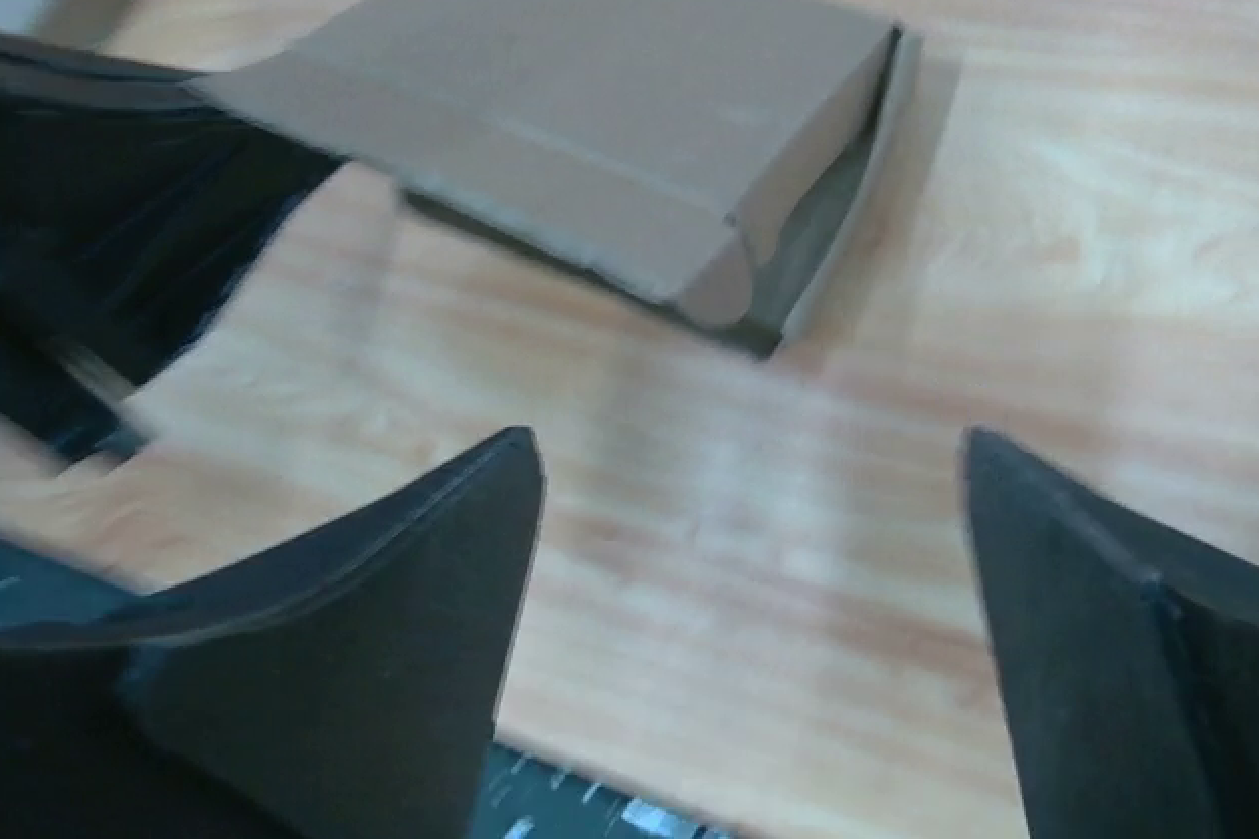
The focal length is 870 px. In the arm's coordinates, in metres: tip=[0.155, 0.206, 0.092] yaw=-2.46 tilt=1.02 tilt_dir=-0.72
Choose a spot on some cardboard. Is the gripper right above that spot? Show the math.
Cardboard: at (610, 99)
Spot straight below the gripper: (820, 455)
Gap right in the picture ≈ -0.032 m
Gap up in the picture ≈ 0.076 m
Picture right, in the arm's axes = (cos(yaw), sin(yaw)) = (cos(-2.46), sin(-2.46)) = (-0.777, -0.630)
Picture up, in the arm's axes = (-sin(yaw), cos(yaw)) = (0.630, -0.777)
Move = gap right × picture right + gap up × picture up = -0.032 × (-0.777, -0.630) + 0.076 × (0.630, -0.777) = (0.073, -0.039) m
Goal = tip + move = (0.155, 0.206) + (0.073, -0.039) = (0.228, 0.167) m
Distance to move = √(0.073² + (-0.039)²) = 0.083 m
Lined up (within 0.02 m)? 0.083 ≥ 0.02, so no
